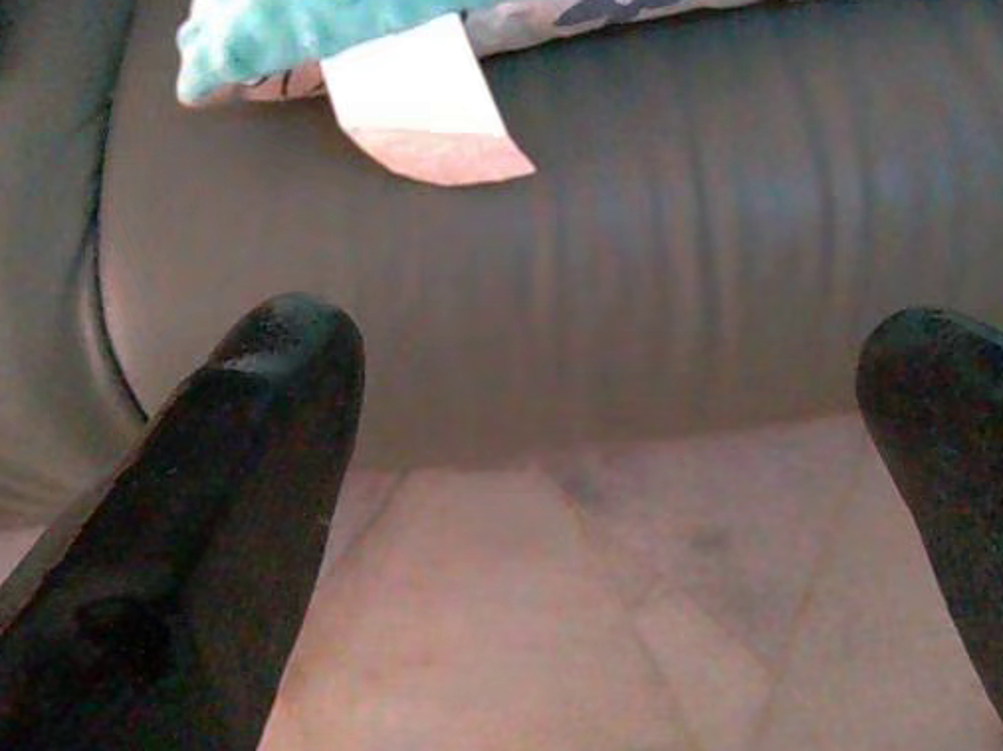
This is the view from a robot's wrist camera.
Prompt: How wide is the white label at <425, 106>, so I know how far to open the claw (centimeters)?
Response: 4.5 cm

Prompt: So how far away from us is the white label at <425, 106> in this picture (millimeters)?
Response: 237 mm

